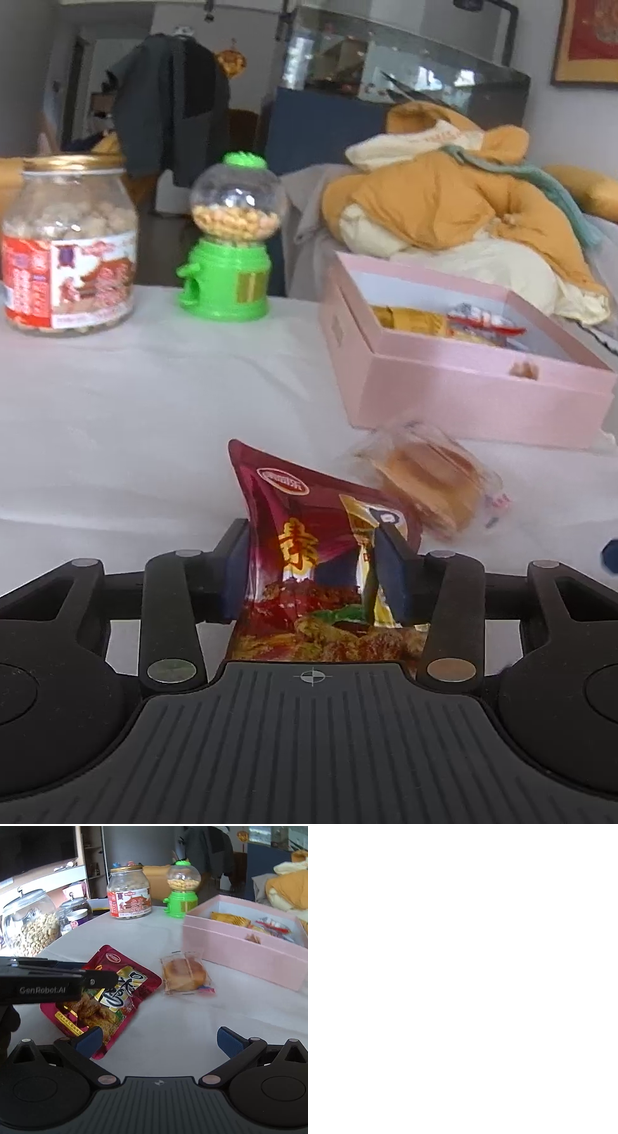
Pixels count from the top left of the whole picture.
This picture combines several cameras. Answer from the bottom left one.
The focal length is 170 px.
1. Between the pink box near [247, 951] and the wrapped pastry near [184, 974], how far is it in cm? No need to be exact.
10
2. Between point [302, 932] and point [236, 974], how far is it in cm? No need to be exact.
17
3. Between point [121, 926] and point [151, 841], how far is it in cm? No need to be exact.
404
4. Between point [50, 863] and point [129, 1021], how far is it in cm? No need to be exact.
231
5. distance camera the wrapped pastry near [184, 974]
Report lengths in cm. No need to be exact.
21
